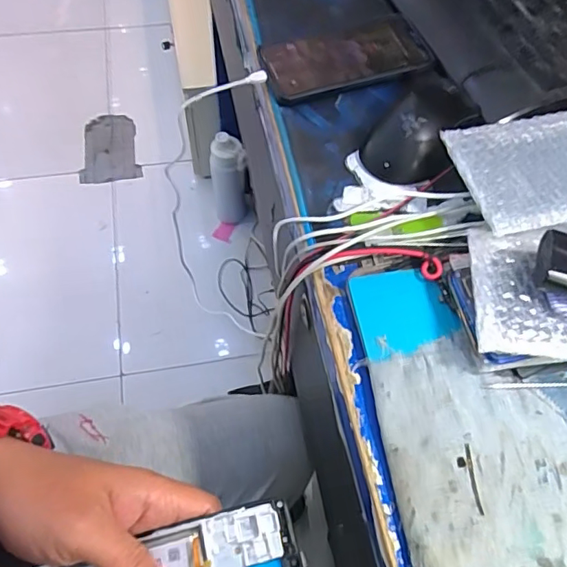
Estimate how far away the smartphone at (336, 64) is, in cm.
50.4
